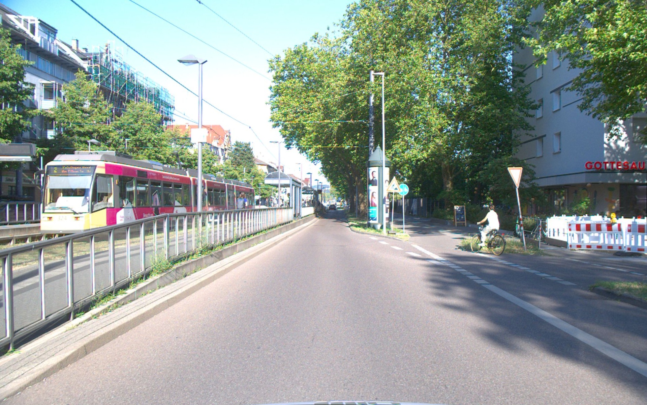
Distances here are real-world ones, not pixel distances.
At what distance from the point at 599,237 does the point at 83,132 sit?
1725 inches

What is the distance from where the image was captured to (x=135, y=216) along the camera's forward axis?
77.4 ft

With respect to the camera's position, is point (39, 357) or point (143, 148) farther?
point (143, 148)

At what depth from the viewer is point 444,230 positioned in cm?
3507

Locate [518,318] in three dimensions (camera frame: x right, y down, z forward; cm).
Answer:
(281, 167, 805)

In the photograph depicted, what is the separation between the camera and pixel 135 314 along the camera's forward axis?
24.2ft

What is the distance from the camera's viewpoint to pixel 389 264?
15703mm

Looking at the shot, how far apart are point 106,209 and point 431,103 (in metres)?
25.7

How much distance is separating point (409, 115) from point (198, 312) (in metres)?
31.6

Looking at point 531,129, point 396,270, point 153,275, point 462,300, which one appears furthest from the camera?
point 531,129

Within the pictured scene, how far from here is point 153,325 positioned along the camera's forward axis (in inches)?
288

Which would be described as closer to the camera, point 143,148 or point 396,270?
point 396,270

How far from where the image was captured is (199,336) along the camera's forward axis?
22.2 feet

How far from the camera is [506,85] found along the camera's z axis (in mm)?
41368

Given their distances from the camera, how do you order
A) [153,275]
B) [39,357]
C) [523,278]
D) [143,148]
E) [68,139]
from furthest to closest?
[143,148], [68,139], [523,278], [153,275], [39,357]

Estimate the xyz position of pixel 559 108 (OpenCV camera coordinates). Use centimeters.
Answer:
(1601, -599, 3781)

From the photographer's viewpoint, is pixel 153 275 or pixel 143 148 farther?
pixel 143 148

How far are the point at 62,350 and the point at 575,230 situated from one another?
18.6 m

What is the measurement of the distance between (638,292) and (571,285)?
1718 millimetres

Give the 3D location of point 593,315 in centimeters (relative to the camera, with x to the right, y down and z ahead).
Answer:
(405, 168, 832)

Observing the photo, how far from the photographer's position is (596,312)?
27.8ft

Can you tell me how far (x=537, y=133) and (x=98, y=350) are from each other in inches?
1576

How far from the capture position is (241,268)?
45.6ft
